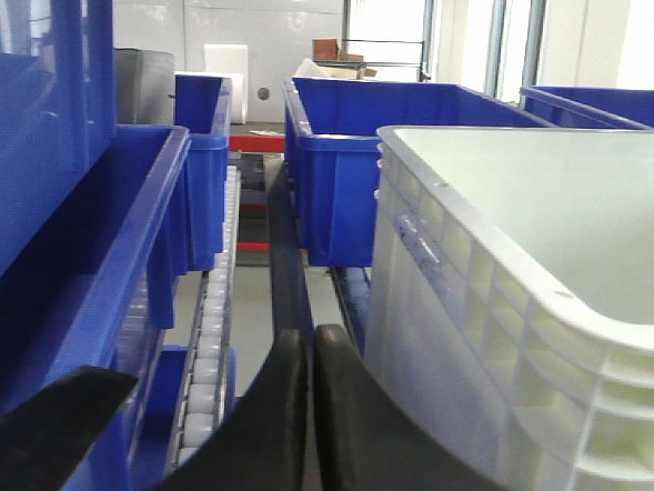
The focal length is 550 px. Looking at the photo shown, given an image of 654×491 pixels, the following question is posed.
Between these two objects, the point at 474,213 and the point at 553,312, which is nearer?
the point at 553,312

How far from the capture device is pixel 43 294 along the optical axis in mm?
532

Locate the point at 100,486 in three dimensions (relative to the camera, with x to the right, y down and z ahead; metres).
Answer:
(-0.112, 0.119, 0.274)

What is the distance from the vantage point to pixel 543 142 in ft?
1.394

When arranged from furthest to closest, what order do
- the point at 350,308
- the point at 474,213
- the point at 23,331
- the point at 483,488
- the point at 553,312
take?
the point at 350,308 → the point at 23,331 → the point at 474,213 → the point at 553,312 → the point at 483,488

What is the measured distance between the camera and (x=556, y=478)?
18.8 cm

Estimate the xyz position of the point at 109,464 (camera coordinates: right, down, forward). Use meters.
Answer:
(-0.115, 0.116, 0.292)

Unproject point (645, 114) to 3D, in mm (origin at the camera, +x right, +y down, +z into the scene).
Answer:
(623, -257, 1103)

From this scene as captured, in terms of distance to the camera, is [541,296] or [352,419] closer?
[352,419]

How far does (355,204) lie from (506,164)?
0.244 meters

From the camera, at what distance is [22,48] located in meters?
0.299

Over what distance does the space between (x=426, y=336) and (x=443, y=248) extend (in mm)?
76

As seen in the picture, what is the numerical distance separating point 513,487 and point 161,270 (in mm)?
335

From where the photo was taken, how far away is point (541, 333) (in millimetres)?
181

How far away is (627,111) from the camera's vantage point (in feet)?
3.623

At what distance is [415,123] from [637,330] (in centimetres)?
89.8

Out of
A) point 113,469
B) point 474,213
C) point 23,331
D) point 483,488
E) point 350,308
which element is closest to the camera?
point 483,488

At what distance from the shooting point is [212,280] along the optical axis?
2.042 feet

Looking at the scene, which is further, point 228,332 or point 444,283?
point 228,332

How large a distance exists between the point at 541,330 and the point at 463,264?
0.071m

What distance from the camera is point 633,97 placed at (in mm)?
1100

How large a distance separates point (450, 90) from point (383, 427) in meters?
0.997

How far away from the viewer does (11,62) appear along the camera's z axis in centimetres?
28.6
